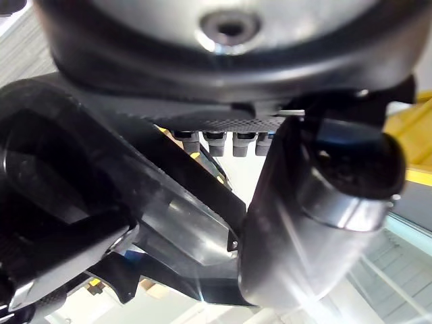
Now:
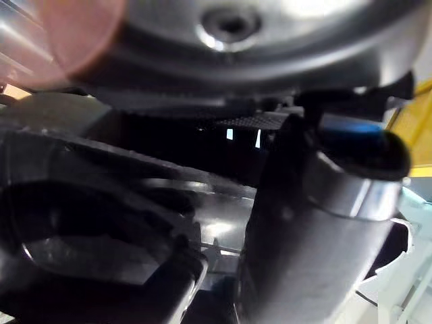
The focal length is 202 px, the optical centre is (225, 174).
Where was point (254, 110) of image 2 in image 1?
on the gripper
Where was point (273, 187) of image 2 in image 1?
on the gripper
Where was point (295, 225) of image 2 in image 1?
on the gripper
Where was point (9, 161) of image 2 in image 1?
out of view
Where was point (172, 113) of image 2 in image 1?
on the gripper
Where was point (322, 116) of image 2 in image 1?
on the gripper
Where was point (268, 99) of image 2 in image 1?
on the gripper
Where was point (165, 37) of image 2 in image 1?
on the gripper
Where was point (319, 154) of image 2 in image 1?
on the gripper
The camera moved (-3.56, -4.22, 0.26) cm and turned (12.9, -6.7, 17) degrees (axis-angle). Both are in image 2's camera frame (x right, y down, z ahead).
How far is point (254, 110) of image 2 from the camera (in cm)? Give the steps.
Same point in image 1: it moves with the camera, so can't triangulate
Depth ≈ 6.1 cm
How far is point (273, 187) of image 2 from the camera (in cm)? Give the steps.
Same point in image 1: it moves with the camera, so can't triangulate
Depth ≈ 6.4 cm
